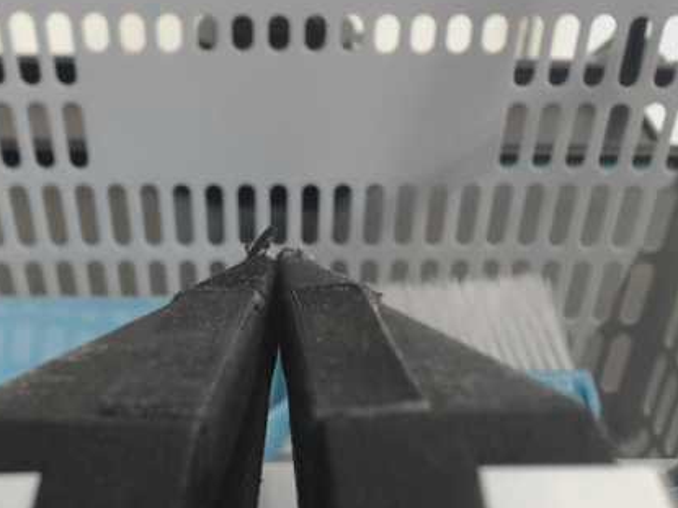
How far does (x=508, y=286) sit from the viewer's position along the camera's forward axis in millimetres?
561

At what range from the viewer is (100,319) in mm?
486

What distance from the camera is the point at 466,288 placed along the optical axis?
0.558m

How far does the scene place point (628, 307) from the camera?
23.30 inches
